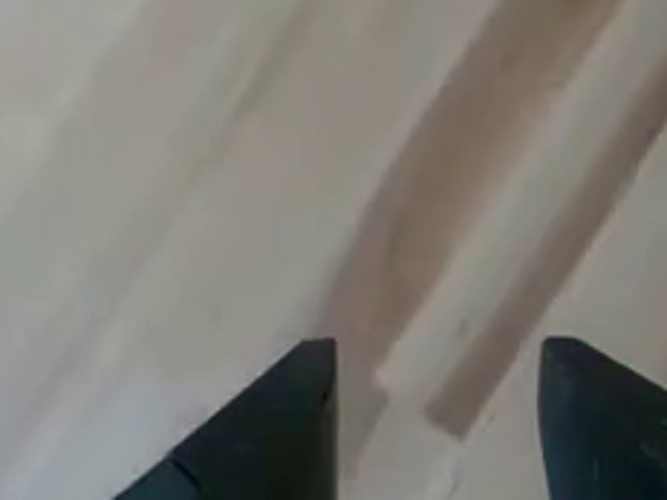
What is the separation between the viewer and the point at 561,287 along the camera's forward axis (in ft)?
1.256

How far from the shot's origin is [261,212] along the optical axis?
401 millimetres

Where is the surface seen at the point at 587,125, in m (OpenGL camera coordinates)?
(0.107, 0.052, -0.387)

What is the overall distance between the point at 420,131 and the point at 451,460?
0.450 feet

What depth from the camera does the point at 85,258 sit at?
1.342ft

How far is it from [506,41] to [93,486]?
257 millimetres

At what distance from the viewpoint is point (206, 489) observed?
69 mm

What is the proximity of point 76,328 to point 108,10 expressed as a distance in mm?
141

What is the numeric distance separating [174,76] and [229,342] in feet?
0.389

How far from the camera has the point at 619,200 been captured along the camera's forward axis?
0.383m

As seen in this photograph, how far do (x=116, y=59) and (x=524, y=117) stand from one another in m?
0.180

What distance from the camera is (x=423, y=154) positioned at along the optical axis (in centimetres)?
39.5

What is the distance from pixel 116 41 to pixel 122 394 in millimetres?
154

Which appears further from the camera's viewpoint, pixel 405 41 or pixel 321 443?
pixel 405 41

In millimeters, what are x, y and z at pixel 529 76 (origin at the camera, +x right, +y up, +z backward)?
(83, 74, -392)

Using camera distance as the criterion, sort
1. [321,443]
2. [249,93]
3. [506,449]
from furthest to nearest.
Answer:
[249,93]
[506,449]
[321,443]

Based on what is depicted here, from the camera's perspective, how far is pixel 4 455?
15.98 inches

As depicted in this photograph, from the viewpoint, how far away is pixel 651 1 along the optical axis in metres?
0.388

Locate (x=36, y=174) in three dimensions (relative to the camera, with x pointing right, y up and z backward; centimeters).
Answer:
(-13.1, 3.3, -41.5)

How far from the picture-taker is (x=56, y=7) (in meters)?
0.421

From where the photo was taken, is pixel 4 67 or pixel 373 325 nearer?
pixel 373 325

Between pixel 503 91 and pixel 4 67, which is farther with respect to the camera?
pixel 4 67

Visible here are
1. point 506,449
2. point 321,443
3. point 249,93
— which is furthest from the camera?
point 249,93
